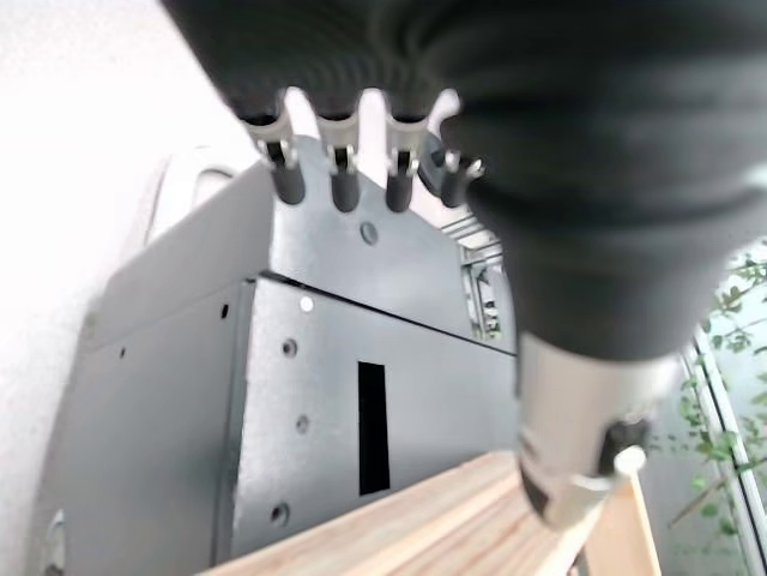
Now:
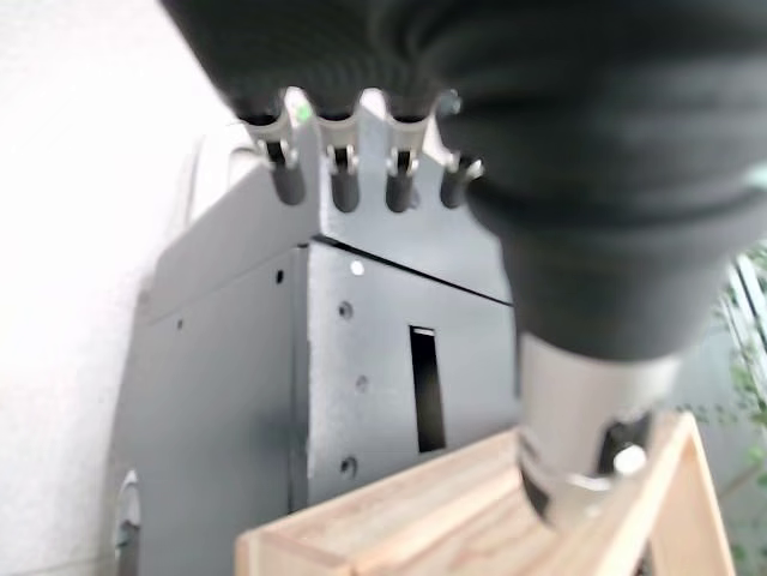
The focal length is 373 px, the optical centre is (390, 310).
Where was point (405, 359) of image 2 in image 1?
[352, 397]
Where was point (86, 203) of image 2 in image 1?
[37, 220]
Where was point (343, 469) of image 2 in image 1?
[274, 517]
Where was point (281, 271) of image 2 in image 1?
[226, 306]
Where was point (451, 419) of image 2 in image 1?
[396, 458]
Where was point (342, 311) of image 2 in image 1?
[286, 348]
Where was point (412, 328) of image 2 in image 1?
[361, 364]
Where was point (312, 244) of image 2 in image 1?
[259, 280]
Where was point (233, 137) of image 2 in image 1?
[202, 159]
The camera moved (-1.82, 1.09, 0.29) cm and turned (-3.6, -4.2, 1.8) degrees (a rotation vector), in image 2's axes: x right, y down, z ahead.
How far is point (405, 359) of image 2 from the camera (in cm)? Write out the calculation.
Match in image 1: (352, 397)
Lens distortion: small
Without the rotation = (352, 397) rotated by (3.6, 4.2, -1.8) degrees = (382, 373)
Shift in x = 382 - 405 = -23 px
Pixels from centre = 382 - 390 = -8 px
Depth = (focal length * move right - pixels from centre * move ahead) / shift = (373 * (-1.82) - (-8) * 0.29) / (-23) = (-678.86 - (-2.32)) / (-23) = -676.54 / (-23) = 29.4 cm
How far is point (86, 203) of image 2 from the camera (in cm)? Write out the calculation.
Match in image 1: (37, 220)
Lens distortion: small
Without the rotation = (37, 220) rotated by (3.6, 4.2, -1.8) degrees = (78, 212)
Shift in y = 212 - 203 = 9 px, too small to triangulate
Estimated depth ~ 55.7 cm
